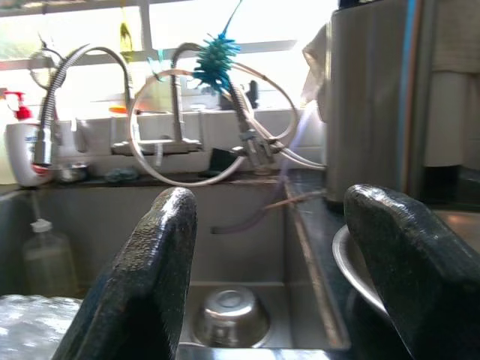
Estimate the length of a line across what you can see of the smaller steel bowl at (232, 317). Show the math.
Physical span ~ 12.0 cm
Edge pixels: (196, 317), (267, 317)
Span in pixels = 267 - 196 = 71 px
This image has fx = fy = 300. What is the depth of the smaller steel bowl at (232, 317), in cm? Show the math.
Distance from the camera = focal length * physical span / span in pixels = 300 * 12.0 / 71 = 50.7 cm
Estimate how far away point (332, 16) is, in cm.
35.2
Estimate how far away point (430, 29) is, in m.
0.312
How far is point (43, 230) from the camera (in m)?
0.580
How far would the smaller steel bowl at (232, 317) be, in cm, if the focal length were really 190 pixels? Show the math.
Distance from the camera = focal length * physical span / span in pixels = 190 * 12.0 / 71 = 32.1 cm
